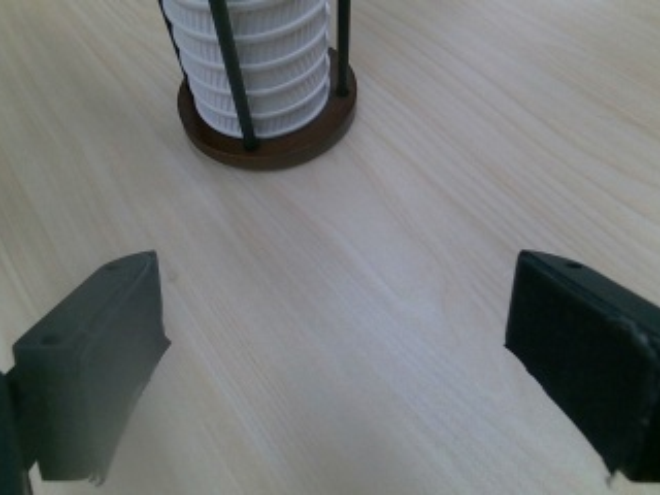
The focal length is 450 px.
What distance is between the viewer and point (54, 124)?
0.268 meters

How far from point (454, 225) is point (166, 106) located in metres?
0.188

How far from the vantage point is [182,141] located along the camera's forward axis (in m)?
0.260

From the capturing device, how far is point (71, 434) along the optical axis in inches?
2.43

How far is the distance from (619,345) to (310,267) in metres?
0.157

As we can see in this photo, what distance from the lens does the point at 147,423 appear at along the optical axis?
0.185 metres

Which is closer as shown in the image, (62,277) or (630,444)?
(630,444)

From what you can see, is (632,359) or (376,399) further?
(376,399)

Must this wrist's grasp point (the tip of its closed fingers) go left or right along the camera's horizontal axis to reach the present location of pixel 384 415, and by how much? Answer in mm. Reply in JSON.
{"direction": "right", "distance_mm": 23}

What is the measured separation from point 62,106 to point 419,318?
255 mm

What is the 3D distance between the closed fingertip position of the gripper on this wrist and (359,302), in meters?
0.101

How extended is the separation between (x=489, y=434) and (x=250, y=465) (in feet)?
0.320

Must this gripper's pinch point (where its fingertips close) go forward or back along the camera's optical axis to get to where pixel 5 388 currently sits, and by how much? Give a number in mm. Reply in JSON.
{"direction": "back", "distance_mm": 56}

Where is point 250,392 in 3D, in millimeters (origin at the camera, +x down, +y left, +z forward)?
(63, 35, 192)

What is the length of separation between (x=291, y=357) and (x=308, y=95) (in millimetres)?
133

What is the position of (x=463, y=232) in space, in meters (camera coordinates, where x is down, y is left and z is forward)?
(-0.008, -0.066, 0.230)

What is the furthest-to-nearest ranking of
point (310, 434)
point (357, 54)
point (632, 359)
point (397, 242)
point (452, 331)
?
point (357, 54), point (397, 242), point (452, 331), point (310, 434), point (632, 359)

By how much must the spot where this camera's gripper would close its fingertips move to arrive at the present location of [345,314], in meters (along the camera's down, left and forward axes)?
(0.023, -0.007, 0.096)

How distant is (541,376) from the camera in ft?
0.304

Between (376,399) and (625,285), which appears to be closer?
(376,399)

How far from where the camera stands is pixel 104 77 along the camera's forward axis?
287 millimetres

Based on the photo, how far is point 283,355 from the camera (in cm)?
19.9

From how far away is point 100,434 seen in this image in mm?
64

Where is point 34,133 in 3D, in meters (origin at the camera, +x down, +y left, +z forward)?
(-0.072, 0.185, 0.264)

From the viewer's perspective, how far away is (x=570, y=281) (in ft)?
0.279

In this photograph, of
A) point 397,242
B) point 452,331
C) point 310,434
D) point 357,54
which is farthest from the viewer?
point 357,54

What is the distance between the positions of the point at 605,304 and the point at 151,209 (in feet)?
0.706
